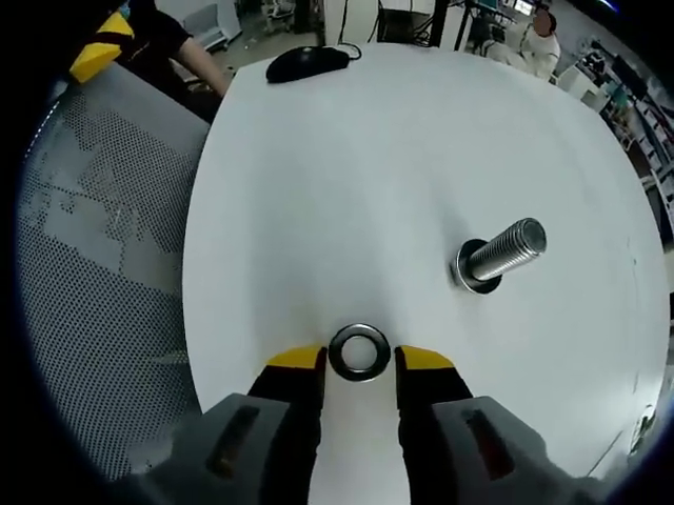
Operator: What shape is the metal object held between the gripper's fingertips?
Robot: A round ring
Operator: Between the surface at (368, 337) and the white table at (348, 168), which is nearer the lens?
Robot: The surface at (368, 337).
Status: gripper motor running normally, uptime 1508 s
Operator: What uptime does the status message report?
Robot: 1508 s
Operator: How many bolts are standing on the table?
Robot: One
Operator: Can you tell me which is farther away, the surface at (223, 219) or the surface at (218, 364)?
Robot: The surface at (223, 219).
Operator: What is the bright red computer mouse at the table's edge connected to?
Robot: The computer mouse is black, not red, and it has a cable, but what it connects to isn't clear.
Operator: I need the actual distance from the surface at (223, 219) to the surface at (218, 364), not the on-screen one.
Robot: 11.1 cm.
